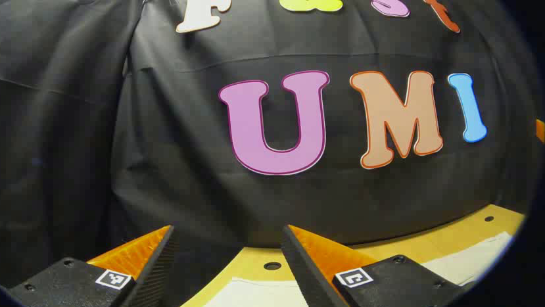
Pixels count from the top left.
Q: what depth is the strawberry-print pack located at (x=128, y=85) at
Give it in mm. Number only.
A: not in the image
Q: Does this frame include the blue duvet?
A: no
